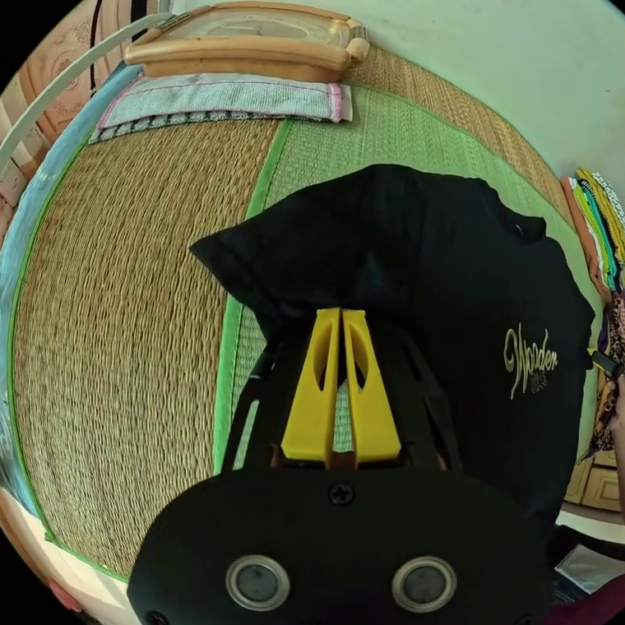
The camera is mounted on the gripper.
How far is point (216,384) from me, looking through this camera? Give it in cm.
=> 22.8 centimeters
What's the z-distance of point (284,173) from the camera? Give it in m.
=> 0.276 meters
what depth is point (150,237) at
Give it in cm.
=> 23.2 centimeters
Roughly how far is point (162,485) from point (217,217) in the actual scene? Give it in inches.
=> 12.7 inches
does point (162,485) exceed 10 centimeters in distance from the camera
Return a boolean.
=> True
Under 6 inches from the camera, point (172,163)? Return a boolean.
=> False
